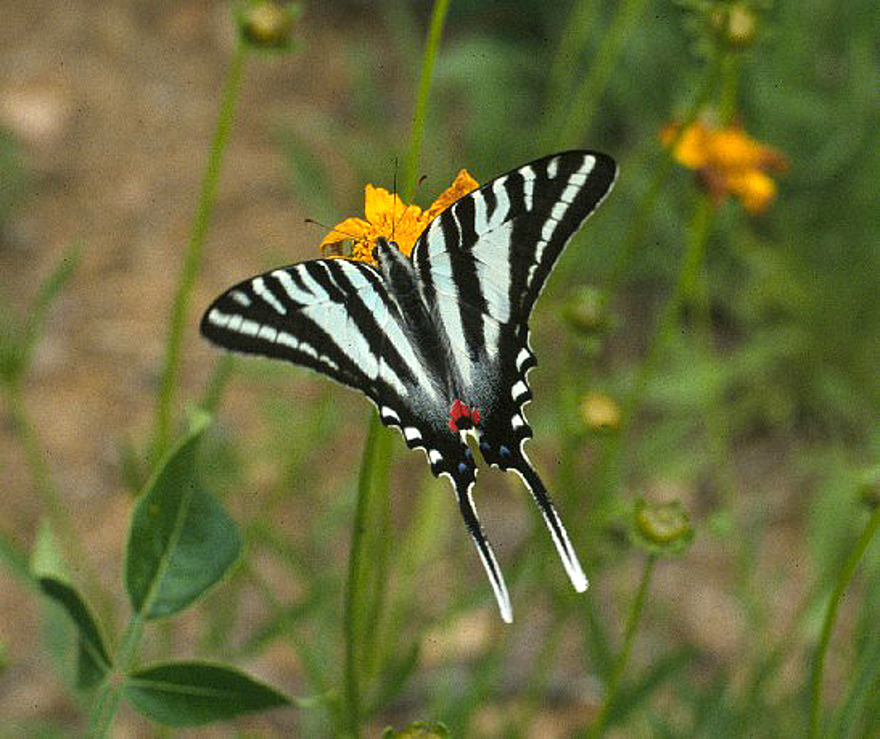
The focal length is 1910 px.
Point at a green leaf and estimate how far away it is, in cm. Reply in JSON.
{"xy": [177, 535], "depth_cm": 30.7}
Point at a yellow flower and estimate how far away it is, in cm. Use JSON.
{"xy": [391, 221], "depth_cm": 34.2}
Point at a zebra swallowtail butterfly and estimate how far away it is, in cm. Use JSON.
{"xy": [436, 326], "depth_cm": 35.4}
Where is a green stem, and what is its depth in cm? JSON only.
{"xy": [195, 251], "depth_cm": 37.7}
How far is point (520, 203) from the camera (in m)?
0.346
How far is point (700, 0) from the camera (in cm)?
37.9
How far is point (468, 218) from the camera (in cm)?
34.3
